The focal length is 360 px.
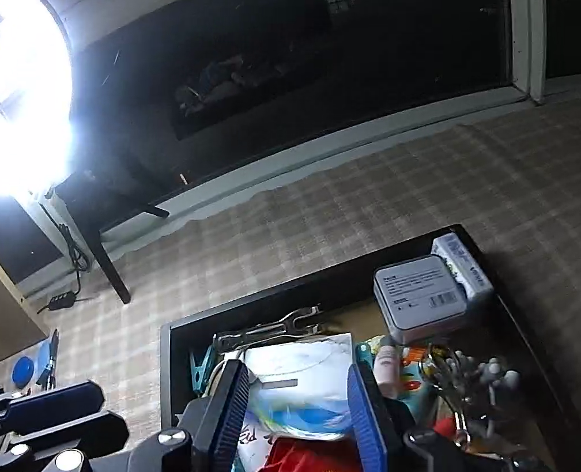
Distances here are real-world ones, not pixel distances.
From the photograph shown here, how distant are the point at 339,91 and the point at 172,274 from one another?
14.70 inches

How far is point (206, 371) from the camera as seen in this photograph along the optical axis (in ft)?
1.090

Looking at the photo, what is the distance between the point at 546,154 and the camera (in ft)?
1.448

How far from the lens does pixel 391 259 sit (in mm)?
339

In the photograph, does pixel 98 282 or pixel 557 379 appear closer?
pixel 557 379

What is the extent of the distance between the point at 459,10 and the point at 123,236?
2.250 feet

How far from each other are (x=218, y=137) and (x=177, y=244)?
0.176 metres

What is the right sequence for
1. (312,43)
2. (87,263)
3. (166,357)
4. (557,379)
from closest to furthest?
(557,379), (166,357), (312,43), (87,263)

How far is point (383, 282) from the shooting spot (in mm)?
305

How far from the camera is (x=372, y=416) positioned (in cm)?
8.5

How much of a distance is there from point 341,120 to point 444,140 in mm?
170

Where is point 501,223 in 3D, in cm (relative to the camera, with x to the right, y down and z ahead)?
(25.7, -2.2, 38.0)

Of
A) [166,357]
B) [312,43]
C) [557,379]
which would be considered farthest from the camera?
[312,43]

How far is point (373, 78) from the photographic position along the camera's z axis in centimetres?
52.0

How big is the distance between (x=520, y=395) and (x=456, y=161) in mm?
351

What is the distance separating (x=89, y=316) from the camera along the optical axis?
478 millimetres

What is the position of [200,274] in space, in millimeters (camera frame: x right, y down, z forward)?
(-121, 50, 464)

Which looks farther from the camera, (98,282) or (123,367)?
(98,282)

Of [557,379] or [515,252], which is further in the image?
[515,252]

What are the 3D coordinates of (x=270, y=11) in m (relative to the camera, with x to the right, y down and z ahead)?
(-0.028, -0.314, 0.421)

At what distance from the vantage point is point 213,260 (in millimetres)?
476

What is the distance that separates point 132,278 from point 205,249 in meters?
0.129

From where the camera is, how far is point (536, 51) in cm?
47.4
